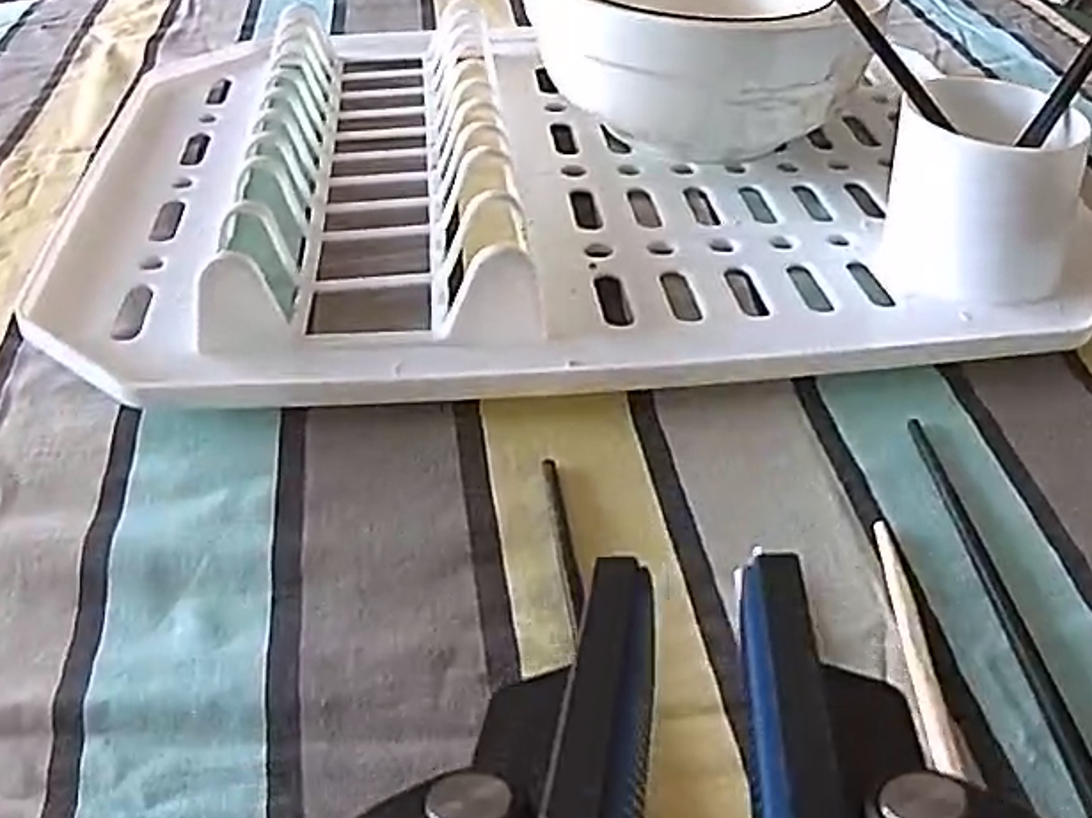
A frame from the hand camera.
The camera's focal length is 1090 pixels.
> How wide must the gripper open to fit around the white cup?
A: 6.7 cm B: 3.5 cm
A
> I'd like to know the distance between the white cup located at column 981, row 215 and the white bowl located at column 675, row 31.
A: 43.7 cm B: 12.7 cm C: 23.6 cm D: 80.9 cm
B
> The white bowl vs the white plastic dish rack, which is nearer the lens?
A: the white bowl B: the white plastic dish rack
B
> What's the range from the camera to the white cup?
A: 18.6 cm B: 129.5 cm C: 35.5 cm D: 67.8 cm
C
